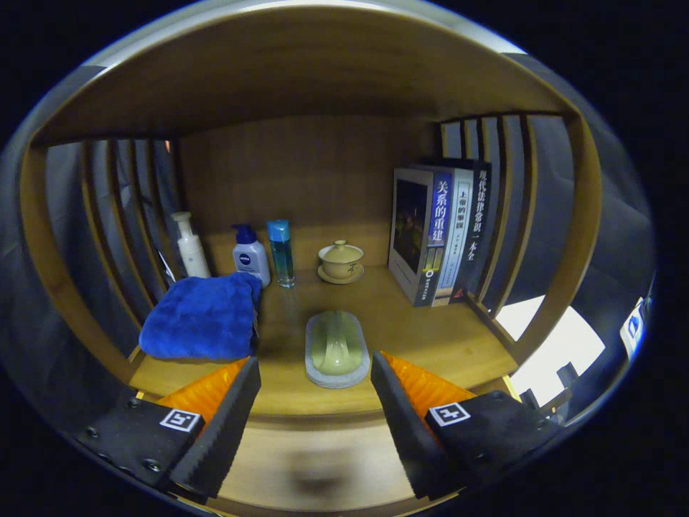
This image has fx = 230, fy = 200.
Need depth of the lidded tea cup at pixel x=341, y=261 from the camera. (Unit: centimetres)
38.5cm.
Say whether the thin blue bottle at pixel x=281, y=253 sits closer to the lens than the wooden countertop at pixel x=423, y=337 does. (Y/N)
N.
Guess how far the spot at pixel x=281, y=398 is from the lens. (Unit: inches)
7.9in.
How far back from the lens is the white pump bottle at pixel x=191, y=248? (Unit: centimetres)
34.1cm.
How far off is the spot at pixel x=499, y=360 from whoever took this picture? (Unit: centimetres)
22.9cm.
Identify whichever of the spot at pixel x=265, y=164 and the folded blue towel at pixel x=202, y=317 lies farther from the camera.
The spot at pixel x=265, y=164.
